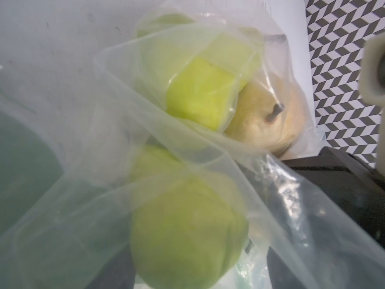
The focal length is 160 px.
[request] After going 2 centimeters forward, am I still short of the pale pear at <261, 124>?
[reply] yes
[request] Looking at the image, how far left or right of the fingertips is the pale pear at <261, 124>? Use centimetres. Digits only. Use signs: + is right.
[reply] 4.8
